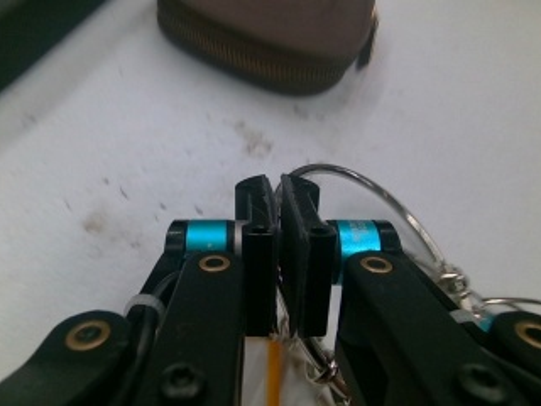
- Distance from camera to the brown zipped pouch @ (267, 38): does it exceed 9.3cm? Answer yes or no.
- Yes.
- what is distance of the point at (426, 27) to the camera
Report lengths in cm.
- Roughly 24.0cm.
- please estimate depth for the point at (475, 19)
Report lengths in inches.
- Roughly 10.1in.
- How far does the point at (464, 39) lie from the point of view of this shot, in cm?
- Roughly 24.2cm.
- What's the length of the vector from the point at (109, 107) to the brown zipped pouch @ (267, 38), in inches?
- Roughly 3.0in.
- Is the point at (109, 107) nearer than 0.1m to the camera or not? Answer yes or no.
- No.
